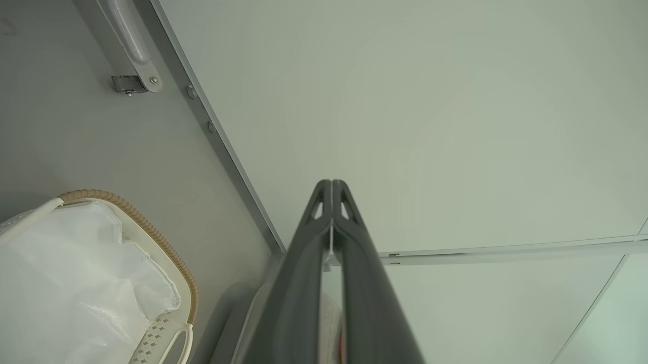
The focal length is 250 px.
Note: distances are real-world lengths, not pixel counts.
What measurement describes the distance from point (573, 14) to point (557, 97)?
0.505 feet

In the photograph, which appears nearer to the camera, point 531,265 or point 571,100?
point 571,100

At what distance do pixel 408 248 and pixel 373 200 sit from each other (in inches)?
9.37

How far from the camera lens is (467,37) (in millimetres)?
461

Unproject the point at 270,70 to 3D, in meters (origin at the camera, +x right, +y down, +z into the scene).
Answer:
(-0.125, -0.240, 0.563)

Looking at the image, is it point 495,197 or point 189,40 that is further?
point 495,197

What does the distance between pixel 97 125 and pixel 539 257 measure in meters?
1.21

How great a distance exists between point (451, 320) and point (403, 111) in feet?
3.16

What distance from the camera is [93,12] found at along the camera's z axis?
0.44 metres

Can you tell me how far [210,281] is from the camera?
25.40 inches

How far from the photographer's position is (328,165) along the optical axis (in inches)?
26.99

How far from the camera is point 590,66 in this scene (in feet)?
1.45

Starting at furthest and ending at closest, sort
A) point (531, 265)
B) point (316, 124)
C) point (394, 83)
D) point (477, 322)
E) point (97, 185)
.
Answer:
point (477, 322) → point (531, 265) → point (316, 124) → point (394, 83) → point (97, 185)

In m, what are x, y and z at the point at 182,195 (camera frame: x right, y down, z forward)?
(-0.353, 0.053, 0.603)

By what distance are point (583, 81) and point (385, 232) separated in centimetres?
59.4

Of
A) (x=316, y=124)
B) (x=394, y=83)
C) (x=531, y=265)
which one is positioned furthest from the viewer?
(x=531, y=265)

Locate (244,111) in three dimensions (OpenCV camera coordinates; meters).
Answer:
(-0.206, -0.162, 0.632)

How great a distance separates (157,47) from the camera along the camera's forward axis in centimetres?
58.5

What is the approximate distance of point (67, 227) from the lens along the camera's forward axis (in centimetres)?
30.5

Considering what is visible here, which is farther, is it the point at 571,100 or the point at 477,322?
the point at 477,322

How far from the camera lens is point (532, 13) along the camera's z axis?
417mm

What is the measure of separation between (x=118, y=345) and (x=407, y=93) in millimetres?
699

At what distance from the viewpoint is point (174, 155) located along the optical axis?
0.60 m
